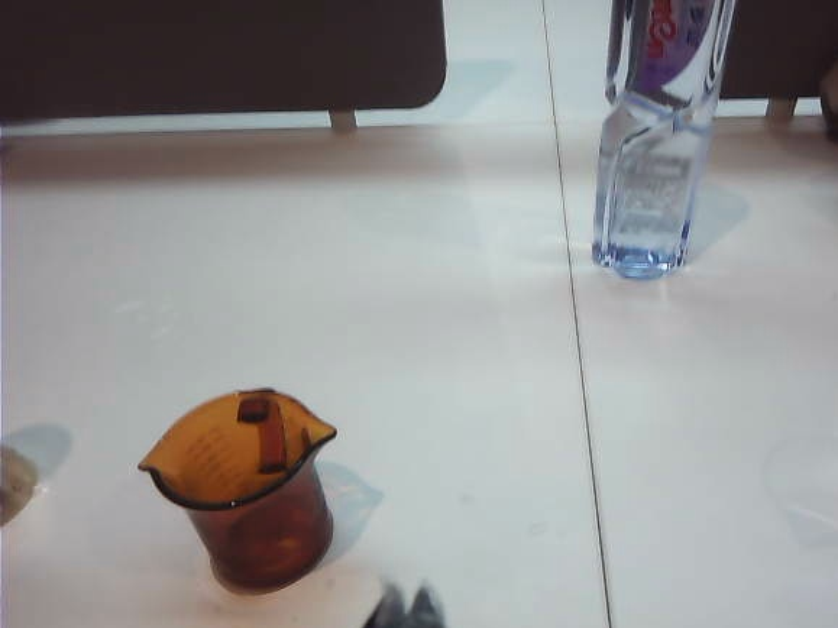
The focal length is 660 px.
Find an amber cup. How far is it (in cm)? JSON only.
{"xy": [233, 462], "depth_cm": 27.9}
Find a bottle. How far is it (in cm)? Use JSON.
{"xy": [667, 47], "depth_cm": 33.3}
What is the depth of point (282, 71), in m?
0.58
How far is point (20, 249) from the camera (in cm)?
49.0
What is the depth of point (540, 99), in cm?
66.7
